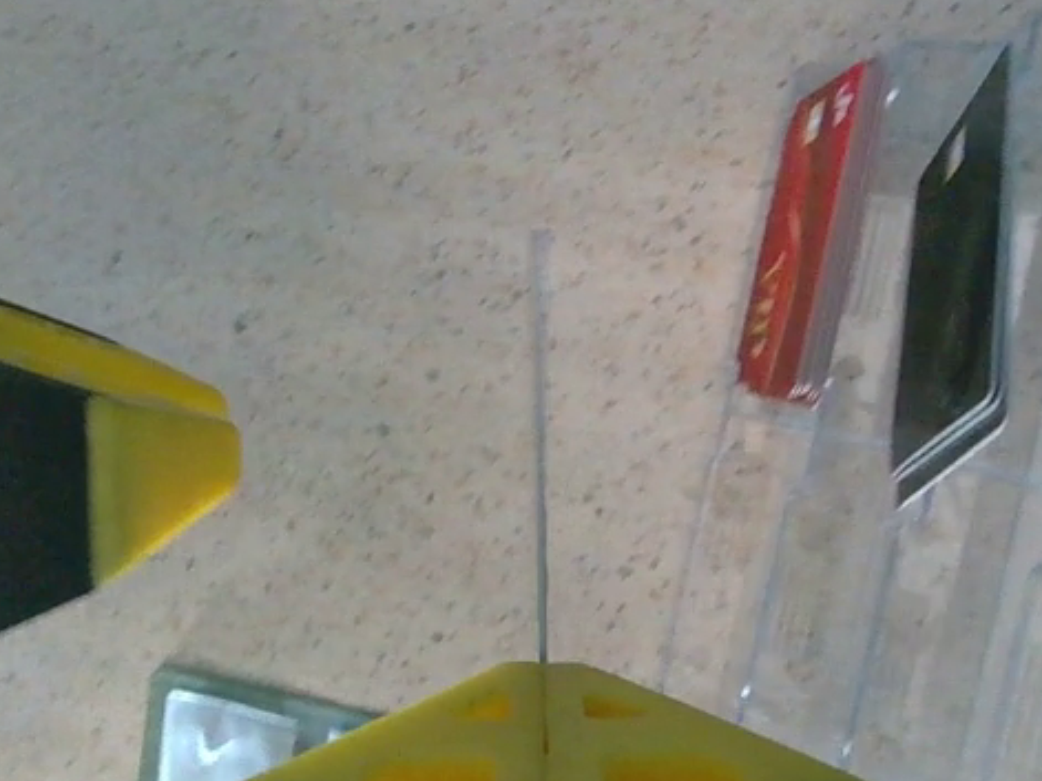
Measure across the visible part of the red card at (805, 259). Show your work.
True size ≈ 8.8 cm
Endpoints: (775, 399), (847, 69)
Size in the image = √((847 - 775)² + (399 - 69)²) = 338 px
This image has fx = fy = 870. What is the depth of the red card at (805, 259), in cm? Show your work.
Depth = focal length × true size / size in the image = 870 × 8.8 / 338 = 22.7 cm
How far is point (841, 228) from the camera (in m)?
0.218
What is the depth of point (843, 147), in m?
0.217
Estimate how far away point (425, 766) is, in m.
0.070
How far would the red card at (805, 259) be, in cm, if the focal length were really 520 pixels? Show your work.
Depth = focal length × true size / size in the image = 520 × 8.8 / 338 = 13.5 cm
